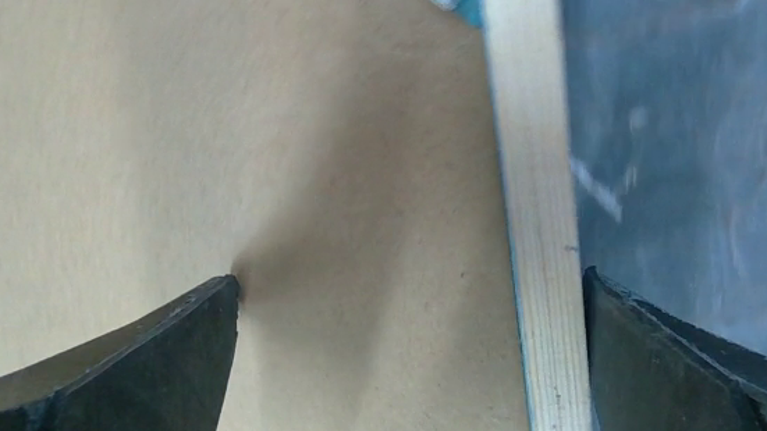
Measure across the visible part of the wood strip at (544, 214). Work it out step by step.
Physical size ≈ 1.5 cm
Opposite edges: (507, 218), (575, 212)
Apparent size = √((575 − 507)² + (218 − 212)²) = 68 px
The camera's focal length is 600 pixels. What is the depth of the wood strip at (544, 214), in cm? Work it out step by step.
Depth = focal length × physical size ÷ apparent size = 600 × 1.5 ÷ 68 = 13.2 cm
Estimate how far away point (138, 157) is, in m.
0.150
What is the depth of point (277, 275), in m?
0.155
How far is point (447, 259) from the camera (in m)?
0.149
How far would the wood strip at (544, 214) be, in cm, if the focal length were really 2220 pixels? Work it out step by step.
Depth = focal length × physical size ÷ apparent size = 2220 × 1.5 ÷ 68 = 49.0 cm
